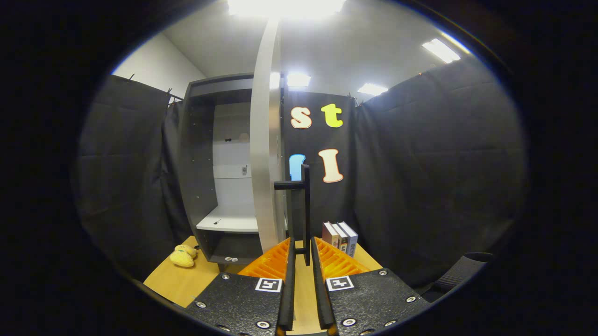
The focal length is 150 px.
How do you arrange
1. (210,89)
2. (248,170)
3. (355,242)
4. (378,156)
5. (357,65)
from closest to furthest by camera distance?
(210,89) → (355,242) → (248,170) → (378,156) → (357,65)

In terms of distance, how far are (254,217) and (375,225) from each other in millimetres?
895

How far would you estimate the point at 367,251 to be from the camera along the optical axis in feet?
3.375

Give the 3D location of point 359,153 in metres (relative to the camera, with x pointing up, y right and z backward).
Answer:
(0.205, 0.487, -1.238)

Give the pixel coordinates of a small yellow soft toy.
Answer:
(183,255)

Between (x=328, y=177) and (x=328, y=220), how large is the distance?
0.411 meters

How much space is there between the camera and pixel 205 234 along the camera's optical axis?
502mm

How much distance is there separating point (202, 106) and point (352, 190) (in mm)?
1246

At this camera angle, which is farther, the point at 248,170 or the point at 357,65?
the point at 357,65

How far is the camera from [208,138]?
24.36 inches

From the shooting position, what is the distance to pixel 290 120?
1179 mm

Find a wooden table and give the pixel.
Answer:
(173, 280)

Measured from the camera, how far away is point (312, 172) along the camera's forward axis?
1.216 meters

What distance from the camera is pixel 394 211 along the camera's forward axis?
0.853 m

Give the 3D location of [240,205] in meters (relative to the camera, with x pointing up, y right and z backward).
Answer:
(-0.181, -0.319, -0.721)

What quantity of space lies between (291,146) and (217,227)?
901 millimetres

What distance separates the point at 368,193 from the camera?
1.128 meters

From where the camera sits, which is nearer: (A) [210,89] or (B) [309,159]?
(A) [210,89]

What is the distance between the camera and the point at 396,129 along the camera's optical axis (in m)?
0.838

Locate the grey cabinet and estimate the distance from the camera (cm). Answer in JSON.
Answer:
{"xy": [205, 163], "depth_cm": 60.1}

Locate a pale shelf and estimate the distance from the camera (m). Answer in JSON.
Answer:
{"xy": [229, 223], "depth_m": 0.508}
